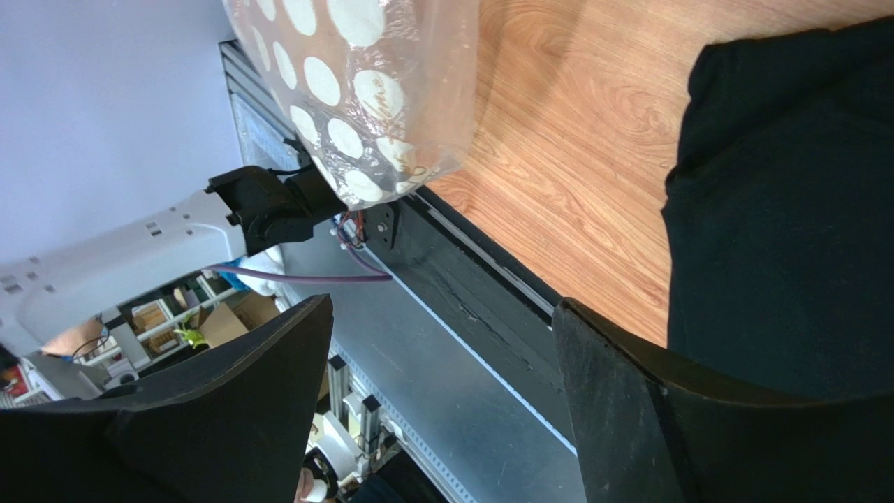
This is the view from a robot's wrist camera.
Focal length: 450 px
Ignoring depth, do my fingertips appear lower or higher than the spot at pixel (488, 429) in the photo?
higher

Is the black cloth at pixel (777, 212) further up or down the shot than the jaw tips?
up

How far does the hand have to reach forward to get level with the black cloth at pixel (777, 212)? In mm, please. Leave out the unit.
69

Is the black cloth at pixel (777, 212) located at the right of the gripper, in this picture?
yes

